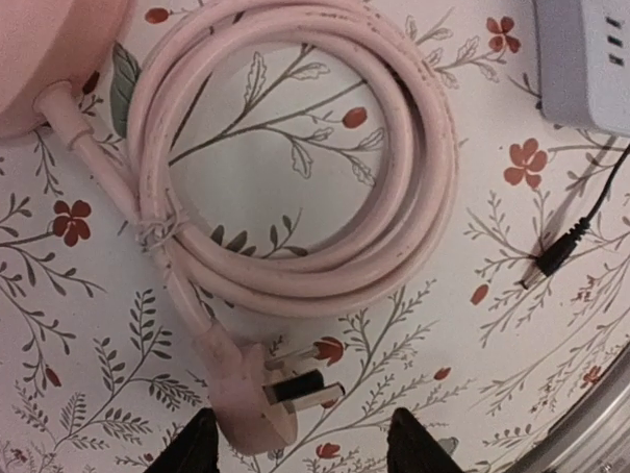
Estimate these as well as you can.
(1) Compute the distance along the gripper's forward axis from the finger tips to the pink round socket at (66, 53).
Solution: Measured along the approach axis, the fingertips are short of the pink round socket at (66, 53) by 2.9 cm.
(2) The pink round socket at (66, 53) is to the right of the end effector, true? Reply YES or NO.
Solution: NO
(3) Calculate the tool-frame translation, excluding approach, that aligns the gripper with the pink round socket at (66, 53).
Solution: The sideways and vertical offset from the gripper's axis to the pink round socket at (66, 53) is 6.8 cm left and 10.4 cm up.
